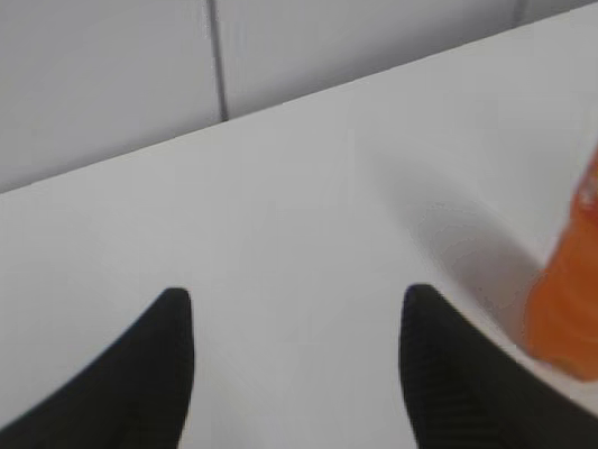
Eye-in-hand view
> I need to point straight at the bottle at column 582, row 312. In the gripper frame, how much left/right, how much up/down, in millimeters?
Go 153 millimeters right and 100 millimeters down.
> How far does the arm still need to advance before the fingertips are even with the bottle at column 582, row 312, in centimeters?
I'd say 14.5 centimeters.
